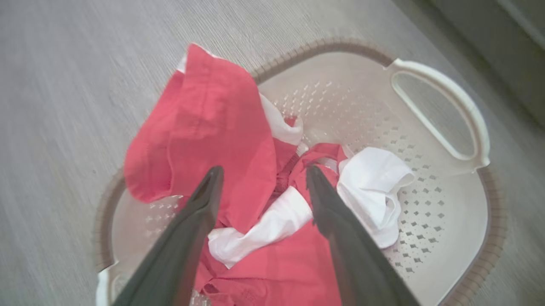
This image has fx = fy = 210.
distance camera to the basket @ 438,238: 7.5 inches
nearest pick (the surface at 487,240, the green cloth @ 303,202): not in the image
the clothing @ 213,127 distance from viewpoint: 6.9 inches
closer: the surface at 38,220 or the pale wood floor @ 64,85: the surface at 38,220
